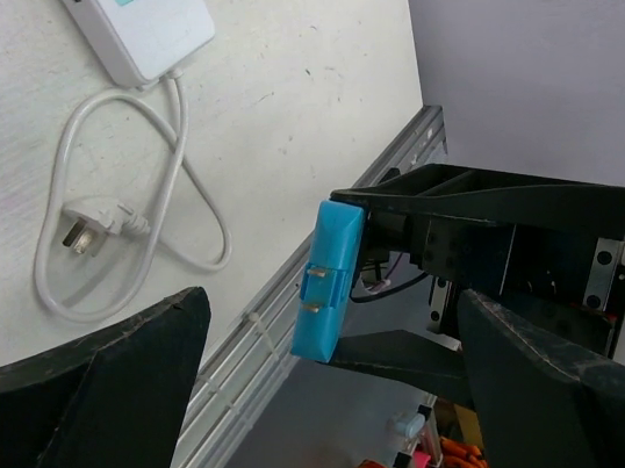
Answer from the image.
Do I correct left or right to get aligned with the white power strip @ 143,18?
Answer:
Left.
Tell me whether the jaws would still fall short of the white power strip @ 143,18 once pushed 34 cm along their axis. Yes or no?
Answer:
No.
